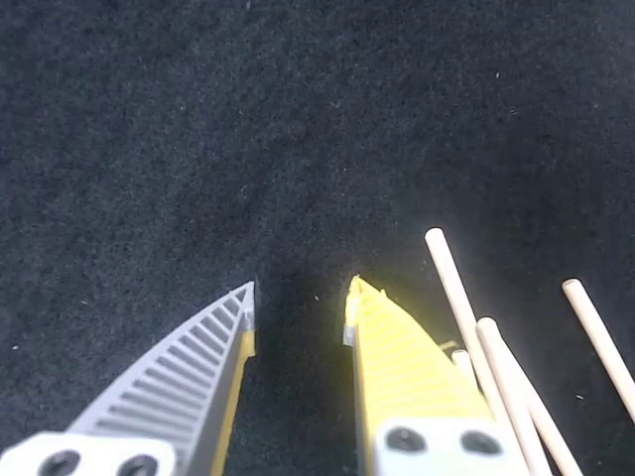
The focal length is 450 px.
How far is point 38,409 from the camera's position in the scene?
0.132 meters

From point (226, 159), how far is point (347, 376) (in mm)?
77

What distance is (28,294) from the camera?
133 mm

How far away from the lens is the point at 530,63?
0.148m

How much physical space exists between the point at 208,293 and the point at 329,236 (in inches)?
1.61

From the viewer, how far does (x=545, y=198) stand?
147 mm

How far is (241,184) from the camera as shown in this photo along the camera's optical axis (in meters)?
0.138

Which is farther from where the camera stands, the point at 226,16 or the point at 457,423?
the point at 226,16

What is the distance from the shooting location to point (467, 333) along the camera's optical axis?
5.62 inches

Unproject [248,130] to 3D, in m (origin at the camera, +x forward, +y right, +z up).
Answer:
(0.139, -0.018, 0.031)

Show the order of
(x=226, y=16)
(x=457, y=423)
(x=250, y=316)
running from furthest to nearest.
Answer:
1. (x=226, y=16)
2. (x=250, y=316)
3. (x=457, y=423)

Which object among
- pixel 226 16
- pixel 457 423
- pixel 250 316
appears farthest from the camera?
pixel 226 16

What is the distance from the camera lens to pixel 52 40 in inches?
5.26

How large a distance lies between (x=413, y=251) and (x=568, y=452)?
0.079 metres

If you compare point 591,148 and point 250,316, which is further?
point 591,148

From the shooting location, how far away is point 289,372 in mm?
139

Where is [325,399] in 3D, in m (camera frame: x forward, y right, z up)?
(0.140, 0.006, -0.051)

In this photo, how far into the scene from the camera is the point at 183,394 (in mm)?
88

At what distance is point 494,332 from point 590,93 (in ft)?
0.280

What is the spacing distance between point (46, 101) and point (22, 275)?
52 millimetres

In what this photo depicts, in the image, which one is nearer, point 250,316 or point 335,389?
point 250,316

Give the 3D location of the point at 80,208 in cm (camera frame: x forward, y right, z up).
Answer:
(13.4, -6.7, 0.7)

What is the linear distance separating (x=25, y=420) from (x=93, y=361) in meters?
0.026
